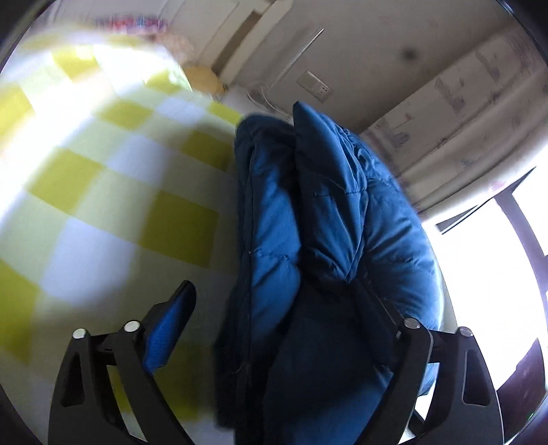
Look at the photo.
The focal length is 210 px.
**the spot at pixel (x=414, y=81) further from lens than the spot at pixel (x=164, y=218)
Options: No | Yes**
Yes

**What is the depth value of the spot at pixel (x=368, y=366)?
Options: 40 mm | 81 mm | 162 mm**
81 mm

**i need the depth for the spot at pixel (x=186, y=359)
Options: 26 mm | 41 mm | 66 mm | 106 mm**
106 mm

